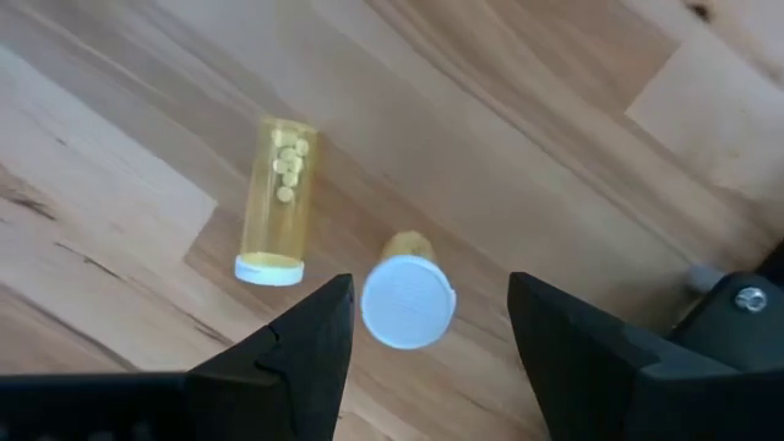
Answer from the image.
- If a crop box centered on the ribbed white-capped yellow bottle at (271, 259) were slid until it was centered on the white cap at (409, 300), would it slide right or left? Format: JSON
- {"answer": "right"}
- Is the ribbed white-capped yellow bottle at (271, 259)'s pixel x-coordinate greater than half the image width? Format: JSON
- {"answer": "no"}
